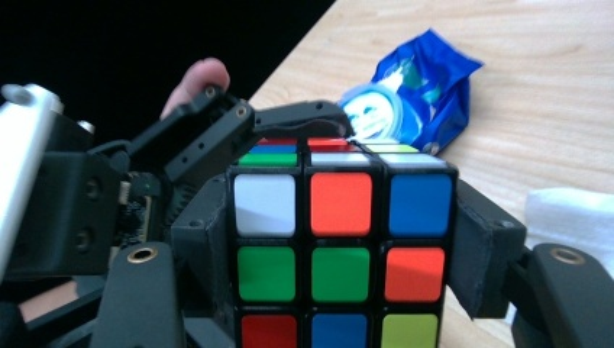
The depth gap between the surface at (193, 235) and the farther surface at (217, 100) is 9cm.
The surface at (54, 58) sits 64cm from the camera.
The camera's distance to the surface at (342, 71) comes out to 40cm.
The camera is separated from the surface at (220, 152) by 14cm.
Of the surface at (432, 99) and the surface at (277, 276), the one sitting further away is the surface at (432, 99).
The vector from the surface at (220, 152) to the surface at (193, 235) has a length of 8cm.
